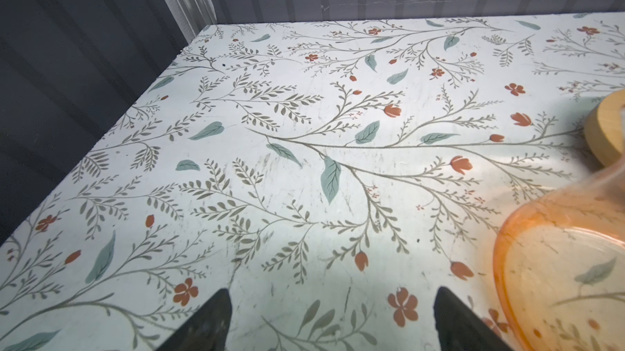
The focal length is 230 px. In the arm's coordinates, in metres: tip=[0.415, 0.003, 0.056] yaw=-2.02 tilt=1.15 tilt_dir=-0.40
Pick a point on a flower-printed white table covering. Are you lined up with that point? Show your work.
Flower-printed white table covering: at (316, 171)
Going straight down, the gripper lands at: (337, 321)
Offset right in the picture ≈ -0.014 m
Offset up in the picture ≈ 0.095 m
Picture right, in the arm's axes = (cos(yaw), sin(yaw)) = (cos(-2.02), sin(-2.02)) = (-0.434, -0.901)
Picture up, in the arm's axes = (-sin(yaw), cos(yaw)) = (0.901, -0.434)
Move = offset right × picture right + offset up × picture up = -0.014 × (-0.434, -0.901) + 0.095 × (0.901, -0.434) = (0.092, -0.029) m
Goal = tip + move = (0.415, 0.003) + (0.092, -0.029) = (0.507, -0.026) m
Distance to move = √(0.092² + (-0.029)²) = 0.096 m
Lined up (within 0.02 m)? 0.096 ≥ 0.02, so no
